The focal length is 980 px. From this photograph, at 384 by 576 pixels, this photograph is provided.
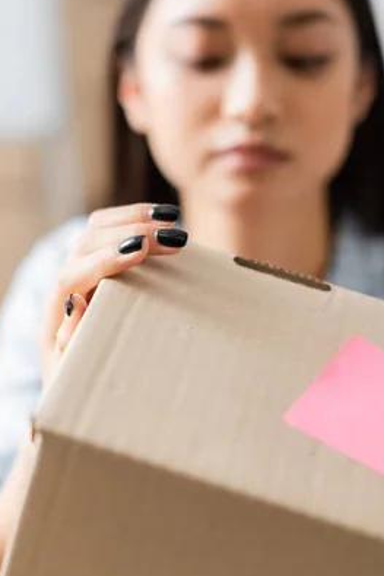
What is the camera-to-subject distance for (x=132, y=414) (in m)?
0.45

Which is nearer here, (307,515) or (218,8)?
(307,515)

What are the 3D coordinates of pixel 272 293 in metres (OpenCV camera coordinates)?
(0.04, 0.00, 0.53)

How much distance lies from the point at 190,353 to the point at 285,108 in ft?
1.70

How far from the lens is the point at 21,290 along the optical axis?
114 cm

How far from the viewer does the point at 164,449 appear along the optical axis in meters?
0.43

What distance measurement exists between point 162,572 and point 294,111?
610 mm

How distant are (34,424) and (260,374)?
0.12 meters

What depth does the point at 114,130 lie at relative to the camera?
1221 millimetres

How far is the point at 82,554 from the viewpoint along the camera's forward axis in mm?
444

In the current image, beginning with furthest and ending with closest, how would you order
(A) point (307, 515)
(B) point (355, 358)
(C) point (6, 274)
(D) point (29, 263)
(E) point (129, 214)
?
(C) point (6, 274) > (D) point (29, 263) > (E) point (129, 214) > (B) point (355, 358) > (A) point (307, 515)

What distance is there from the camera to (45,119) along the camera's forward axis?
2325 mm

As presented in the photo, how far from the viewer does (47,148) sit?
230cm

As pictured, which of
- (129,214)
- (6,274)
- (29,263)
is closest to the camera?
(129,214)

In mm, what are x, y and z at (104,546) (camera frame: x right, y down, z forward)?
(-40, 118, 442)

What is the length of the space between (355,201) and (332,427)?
75 centimetres

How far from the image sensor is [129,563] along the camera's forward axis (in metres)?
0.44

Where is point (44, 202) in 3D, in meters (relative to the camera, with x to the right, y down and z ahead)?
(-0.34, -0.20, 2.26)

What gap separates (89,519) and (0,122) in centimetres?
200

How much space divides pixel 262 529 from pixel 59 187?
1917 mm

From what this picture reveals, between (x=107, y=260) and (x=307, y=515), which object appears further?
(x=107, y=260)

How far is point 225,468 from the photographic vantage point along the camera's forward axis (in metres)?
0.43

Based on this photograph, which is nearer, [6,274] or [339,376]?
[339,376]
